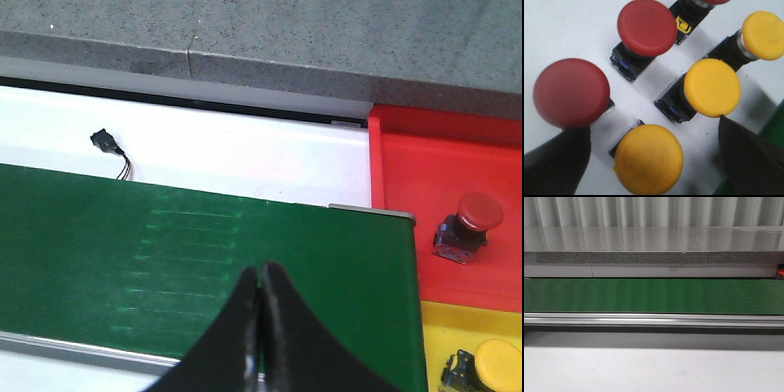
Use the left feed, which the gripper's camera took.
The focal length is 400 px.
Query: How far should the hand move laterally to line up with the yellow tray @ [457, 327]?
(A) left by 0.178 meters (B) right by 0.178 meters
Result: B
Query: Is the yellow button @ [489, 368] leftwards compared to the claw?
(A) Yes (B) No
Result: B
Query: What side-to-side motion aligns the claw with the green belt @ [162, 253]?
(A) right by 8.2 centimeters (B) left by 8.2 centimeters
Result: B
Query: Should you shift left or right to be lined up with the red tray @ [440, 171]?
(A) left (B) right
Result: B
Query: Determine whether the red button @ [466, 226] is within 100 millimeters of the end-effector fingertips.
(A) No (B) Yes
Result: A
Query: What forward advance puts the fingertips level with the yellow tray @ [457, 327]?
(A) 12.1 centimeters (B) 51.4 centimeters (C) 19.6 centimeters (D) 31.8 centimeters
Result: C
